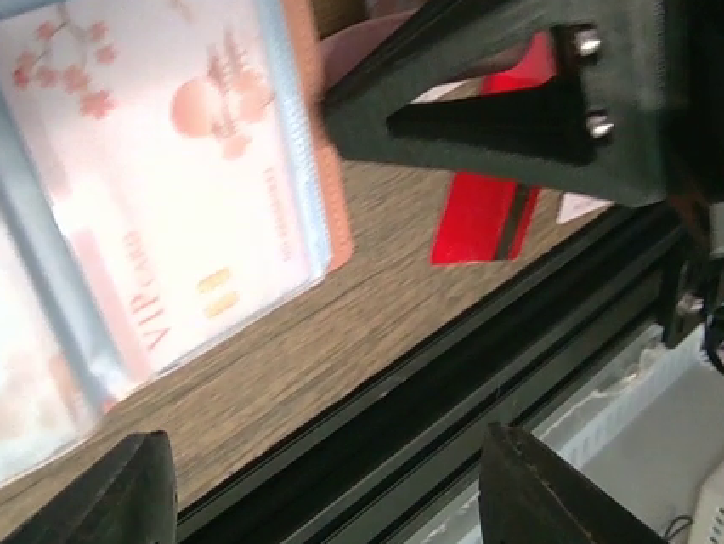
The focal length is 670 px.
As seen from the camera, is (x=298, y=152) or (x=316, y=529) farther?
(x=316, y=529)

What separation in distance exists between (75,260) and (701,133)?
13.3 centimetres

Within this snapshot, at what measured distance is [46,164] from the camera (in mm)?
124

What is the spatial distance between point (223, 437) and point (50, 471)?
0.167 feet

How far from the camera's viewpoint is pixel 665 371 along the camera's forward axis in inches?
16.55

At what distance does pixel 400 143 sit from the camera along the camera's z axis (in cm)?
16.0

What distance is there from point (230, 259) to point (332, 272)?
0.04 metres

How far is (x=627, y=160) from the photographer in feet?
0.48

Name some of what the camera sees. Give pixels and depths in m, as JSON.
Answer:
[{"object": "black frame rail", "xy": [420, 442], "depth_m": 0.273}]

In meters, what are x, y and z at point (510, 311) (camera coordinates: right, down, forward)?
(0.064, 0.017, 0.292)

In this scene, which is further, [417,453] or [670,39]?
[417,453]

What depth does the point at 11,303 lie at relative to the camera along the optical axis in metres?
0.13

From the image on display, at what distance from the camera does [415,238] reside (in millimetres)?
220

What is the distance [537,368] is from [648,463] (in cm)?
22.1

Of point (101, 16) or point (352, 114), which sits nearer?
point (101, 16)

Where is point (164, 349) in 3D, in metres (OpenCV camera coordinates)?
(-0.048, 0.019, 0.162)

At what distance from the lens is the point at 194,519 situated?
215 millimetres

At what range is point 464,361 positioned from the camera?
0.934ft
